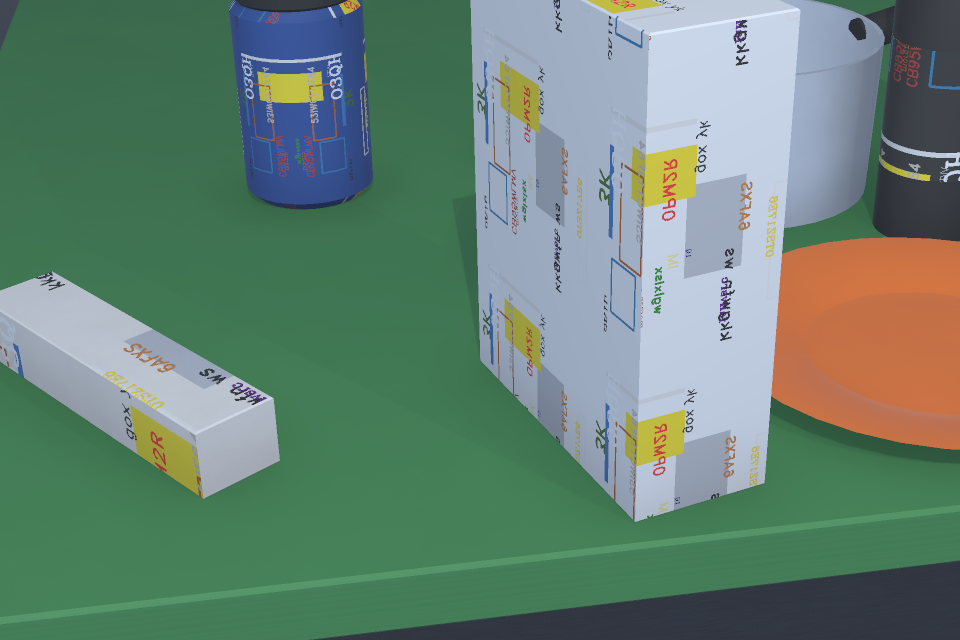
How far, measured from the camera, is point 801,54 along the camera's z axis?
0.996 meters

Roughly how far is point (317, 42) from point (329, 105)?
1.57 inches

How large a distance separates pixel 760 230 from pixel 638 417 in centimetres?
8.9

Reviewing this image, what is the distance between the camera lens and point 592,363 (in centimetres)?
64.3

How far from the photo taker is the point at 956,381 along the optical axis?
728 millimetres

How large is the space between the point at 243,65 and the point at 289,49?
3.6 cm

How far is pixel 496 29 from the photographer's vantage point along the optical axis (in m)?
0.659

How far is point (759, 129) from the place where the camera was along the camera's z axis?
57.9 cm

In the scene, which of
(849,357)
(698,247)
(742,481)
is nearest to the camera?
(698,247)

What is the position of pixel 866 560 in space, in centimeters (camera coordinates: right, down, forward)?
(16.5, 10.3, 64.8)

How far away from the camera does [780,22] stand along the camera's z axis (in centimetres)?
56.2

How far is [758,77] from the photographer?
1.864 feet

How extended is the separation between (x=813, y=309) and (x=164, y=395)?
1.110 feet

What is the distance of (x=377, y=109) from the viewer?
1096 mm

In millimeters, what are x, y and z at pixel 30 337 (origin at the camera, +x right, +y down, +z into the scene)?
(-218, 8, 736)

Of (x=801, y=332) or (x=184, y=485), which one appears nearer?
(x=184, y=485)
